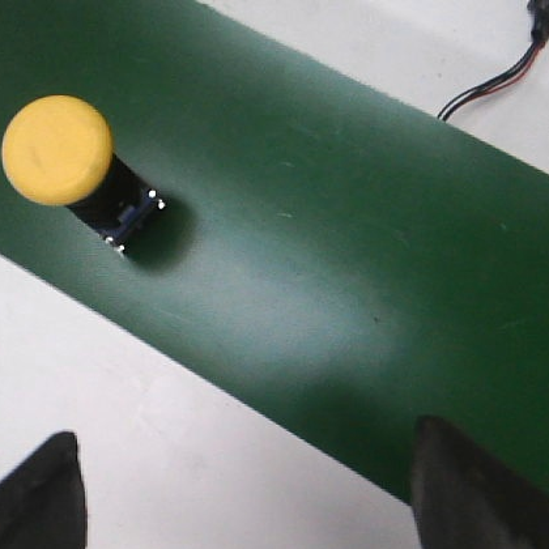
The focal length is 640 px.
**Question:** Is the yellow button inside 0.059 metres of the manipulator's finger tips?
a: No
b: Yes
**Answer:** a

